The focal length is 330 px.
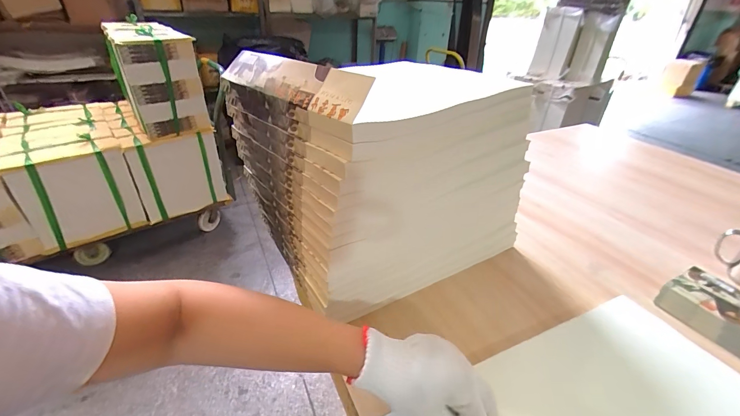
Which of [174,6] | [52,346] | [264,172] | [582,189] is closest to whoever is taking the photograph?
[52,346]

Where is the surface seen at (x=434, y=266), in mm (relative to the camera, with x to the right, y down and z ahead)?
(97, 88, 505)

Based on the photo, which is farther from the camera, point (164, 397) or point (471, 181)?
point (164, 397)

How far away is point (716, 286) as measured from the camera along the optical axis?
49.4 centimetres

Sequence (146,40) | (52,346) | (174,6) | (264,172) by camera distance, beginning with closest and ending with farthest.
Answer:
1. (52,346)
2. (264,172)
3. (146,40)
4. (174,6)

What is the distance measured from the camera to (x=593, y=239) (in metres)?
0.649

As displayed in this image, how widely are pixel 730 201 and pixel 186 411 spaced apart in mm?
1643

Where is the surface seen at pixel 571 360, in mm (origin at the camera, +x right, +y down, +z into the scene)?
(240, 182, 398)

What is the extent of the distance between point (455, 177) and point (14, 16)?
8.897 ft

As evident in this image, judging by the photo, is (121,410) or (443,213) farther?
(121,410)

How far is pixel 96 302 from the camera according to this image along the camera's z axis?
0.829ft

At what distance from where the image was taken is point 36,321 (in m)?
0.213

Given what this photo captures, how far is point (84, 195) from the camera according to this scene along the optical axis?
1457mm

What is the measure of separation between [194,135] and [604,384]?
5.525ft

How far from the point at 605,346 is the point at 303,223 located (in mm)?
400

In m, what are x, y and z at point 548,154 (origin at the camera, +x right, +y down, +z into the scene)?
(0.511, -0.154, 0.953)

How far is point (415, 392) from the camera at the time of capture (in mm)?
287

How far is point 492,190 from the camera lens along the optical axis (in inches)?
19.65

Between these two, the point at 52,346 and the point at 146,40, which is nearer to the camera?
the point at 52,346

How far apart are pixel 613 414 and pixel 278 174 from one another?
0.451 m

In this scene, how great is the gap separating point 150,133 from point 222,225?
2.341ft

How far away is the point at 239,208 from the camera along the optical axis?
2.148 m

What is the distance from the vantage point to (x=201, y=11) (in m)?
2.145
